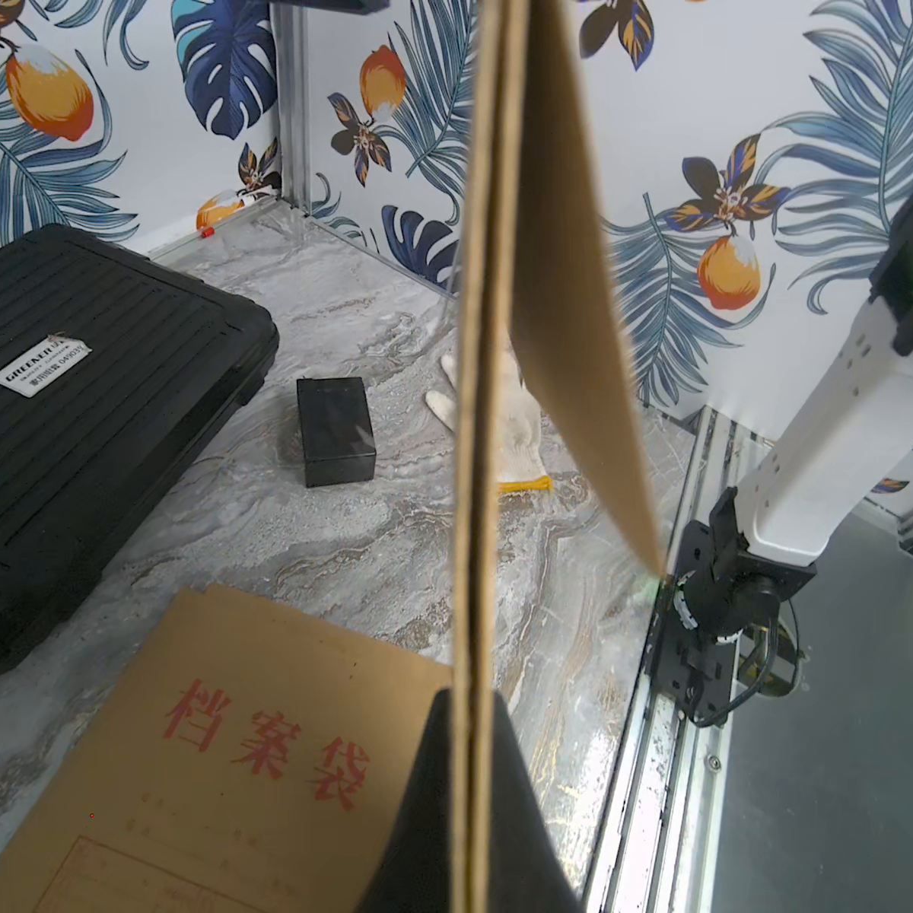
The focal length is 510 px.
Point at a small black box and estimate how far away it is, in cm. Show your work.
Location: (334, 431)
Opposite edges: (331, 378), (342, 484)
Apparent span = sqrt((342 - 331)**2 + (484 - 378)**2) = 107 px
Real span ~ 10.9 cm
Distance = focal length * real span / apparent span = 510 * 10.9 / 107 = 52.0 cm
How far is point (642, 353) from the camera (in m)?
0.728
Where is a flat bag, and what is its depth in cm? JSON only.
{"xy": [227, 752], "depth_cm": 36.8}
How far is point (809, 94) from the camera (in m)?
0.486
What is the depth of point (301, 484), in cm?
51.4
